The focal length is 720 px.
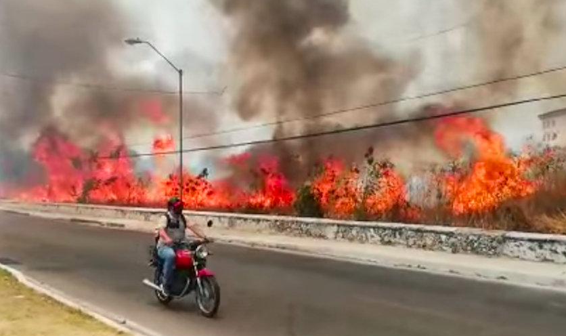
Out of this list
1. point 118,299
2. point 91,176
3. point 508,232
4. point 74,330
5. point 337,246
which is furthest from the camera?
point 91,176

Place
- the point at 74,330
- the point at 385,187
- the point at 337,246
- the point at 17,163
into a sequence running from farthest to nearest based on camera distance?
the point at 17,163 → the point at 385,187 → the point at 337,246 → the point at 74,330

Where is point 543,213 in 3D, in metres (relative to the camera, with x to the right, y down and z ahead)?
(5.35, 0.92, 14.98)

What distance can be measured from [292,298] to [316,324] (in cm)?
189

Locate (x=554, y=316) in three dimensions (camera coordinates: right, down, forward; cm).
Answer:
(309, 169, 836)

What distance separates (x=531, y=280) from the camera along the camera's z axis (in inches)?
440

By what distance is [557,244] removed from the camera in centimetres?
1237

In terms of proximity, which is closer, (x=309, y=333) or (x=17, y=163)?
(x=309, y=333)

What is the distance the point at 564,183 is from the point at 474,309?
7845 millimetres

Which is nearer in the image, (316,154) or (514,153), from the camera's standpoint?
(514,153)

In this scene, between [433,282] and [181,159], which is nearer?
[433,282]

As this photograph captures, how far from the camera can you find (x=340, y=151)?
89.0ft

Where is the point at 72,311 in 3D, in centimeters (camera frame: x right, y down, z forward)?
(-239, 163, 821)

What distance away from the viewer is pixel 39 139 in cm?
4747

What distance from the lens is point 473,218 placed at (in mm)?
16244

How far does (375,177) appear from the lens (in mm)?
20613

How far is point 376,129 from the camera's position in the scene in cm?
2703

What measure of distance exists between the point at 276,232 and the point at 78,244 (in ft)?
18.1

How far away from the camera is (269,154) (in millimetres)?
29808

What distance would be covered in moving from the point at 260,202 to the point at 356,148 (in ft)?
13.5

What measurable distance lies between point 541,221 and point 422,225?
2.64 metres

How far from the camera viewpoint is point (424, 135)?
2592 cm

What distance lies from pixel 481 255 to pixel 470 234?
1.62 feet
